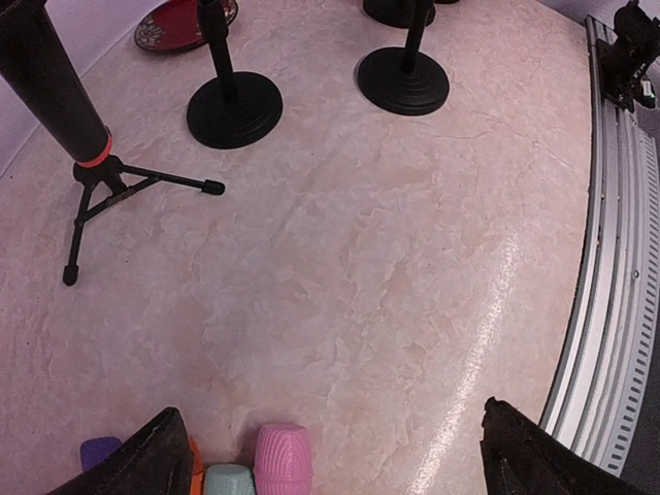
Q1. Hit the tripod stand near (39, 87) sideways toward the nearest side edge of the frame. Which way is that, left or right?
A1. Left

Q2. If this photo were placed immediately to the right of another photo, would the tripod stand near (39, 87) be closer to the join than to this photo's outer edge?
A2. Yes

